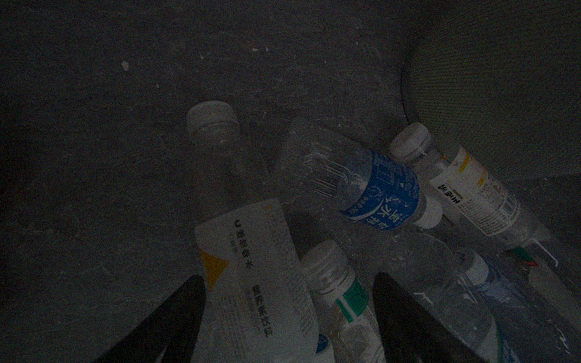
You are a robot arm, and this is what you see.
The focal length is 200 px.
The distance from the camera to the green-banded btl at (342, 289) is 0.158 metres.
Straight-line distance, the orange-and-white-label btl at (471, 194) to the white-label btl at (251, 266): 0.214 metres.
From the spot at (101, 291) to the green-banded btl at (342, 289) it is 0.189 metres.
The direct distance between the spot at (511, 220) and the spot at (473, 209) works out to 0.034 metres.
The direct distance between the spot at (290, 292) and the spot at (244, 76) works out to 0.201 metres.
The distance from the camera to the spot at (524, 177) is 0.221 metres.
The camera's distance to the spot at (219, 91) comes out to 0.214 metres.
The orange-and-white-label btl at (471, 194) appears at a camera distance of 0.197 metres.
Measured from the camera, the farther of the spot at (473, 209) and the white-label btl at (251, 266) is the spot at (473, 209).
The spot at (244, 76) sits 0.224 metres from the camera.
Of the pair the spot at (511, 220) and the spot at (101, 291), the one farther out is the spot at (511, 220).
